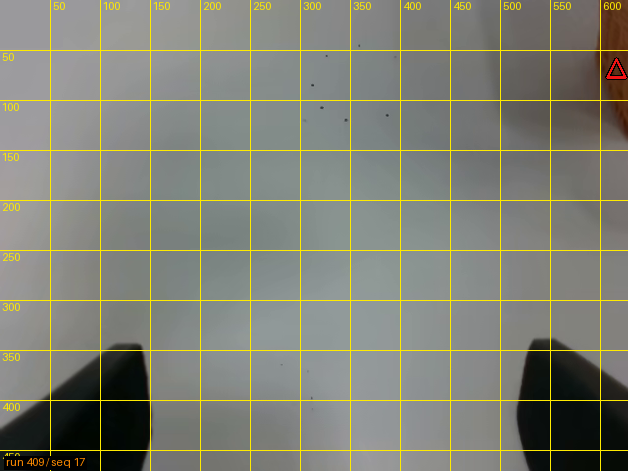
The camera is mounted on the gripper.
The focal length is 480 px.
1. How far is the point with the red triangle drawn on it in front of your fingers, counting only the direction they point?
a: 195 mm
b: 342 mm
b
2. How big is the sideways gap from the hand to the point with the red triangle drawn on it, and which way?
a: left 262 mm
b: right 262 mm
b
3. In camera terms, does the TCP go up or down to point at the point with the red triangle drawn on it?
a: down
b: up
b
